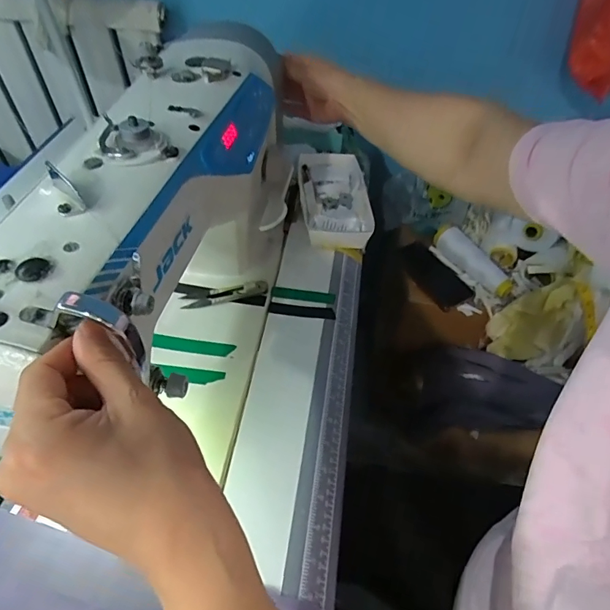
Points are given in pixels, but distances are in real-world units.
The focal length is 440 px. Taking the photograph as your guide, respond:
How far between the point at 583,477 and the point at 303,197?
1.583ft

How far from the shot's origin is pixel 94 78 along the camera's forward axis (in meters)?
0.834

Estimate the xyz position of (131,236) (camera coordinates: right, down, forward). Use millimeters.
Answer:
(-108, -43, 279)

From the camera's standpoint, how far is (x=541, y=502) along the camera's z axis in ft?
0.987

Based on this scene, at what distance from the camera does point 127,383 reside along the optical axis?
204 millimetres

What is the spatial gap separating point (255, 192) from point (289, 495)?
1.048 ft

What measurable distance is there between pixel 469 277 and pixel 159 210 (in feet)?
2.151

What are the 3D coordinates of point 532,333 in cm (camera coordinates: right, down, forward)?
(38.8, 4.8, 74.3)

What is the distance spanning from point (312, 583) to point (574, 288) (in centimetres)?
62.1

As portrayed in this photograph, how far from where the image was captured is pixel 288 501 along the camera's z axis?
370mm

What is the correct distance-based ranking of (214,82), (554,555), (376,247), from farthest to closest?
(376,247) → (214,82) → (554,555)

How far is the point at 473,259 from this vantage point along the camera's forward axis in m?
0.810

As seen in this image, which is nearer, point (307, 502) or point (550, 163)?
point (550, 163)

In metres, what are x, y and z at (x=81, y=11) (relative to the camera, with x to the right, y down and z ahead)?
(-0.362, -0.476, 0.739)

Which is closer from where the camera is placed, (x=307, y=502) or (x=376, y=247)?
(x=307, y=502)

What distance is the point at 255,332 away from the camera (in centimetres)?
50.1

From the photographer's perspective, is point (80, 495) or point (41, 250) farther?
point (41, 250)

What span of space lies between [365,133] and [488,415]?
19.90 inches

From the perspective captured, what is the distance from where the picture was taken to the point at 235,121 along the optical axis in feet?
1.342

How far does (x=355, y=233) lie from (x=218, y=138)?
24.8 cm

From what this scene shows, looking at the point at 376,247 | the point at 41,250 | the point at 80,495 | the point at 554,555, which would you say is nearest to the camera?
the point at 80,495

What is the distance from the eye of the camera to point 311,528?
0.365 metres

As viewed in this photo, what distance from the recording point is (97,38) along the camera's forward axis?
0.767m
